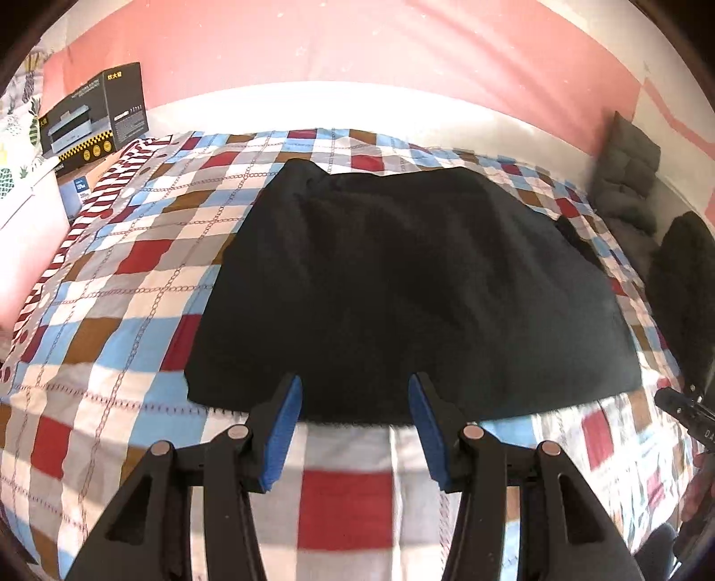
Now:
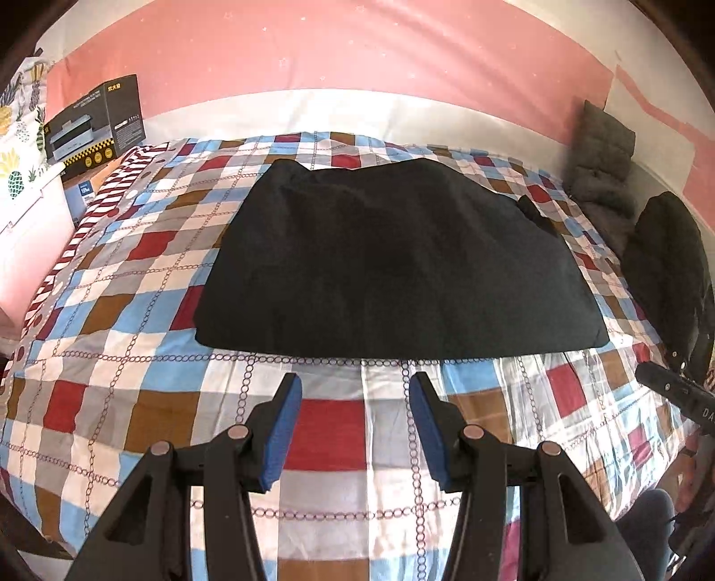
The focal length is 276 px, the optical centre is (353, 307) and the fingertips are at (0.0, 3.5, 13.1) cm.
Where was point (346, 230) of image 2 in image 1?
[371, 249]
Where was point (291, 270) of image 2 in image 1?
[307, 297]
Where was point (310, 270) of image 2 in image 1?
[329, 298]
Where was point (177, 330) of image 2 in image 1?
[168, 372]
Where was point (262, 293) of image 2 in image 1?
[272, 326]
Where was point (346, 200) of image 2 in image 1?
[370, 212]
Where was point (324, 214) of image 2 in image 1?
[345, 228]
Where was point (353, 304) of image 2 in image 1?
[380, 342]
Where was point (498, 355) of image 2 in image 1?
[538, 406]
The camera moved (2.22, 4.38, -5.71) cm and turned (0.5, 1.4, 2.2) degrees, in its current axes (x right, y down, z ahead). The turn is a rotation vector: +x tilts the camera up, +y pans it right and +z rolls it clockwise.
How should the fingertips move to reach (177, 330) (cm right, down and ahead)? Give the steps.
Same point in image 1: (168, 372)
Lens distortion: too large to triangulate
Depth by eye ≈ 26.4 cm
Right of the camera ≈ -20.0 cm
Down from the camera ≈ 2.6 cm
Offset = (right, down, depth) − fingertips = (-20.0, 2.6, 26.4) − (0.0, 3.5, 13.1) = (-20.0, -0.9, 13.3) cm
If I closed now, would that point be between the fingertips? no
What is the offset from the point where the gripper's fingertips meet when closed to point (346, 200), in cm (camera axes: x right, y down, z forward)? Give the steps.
Same point in image 1: (370, 212)
Lens distortion: too large to triangulate
Depth by eye ≈ 31.7 cm
Right of the camera ≈ -1.0 cm
Down from the camera ≈ -13.0 cm
Offset = (right, down, depth) − fingertips = (-1.0, -13.0, 31.7) − (0.0, 3.5, 13.1) = (-1.0, -16.5, 18.6) cm
If I closed now, would that point be between the fingertips? no
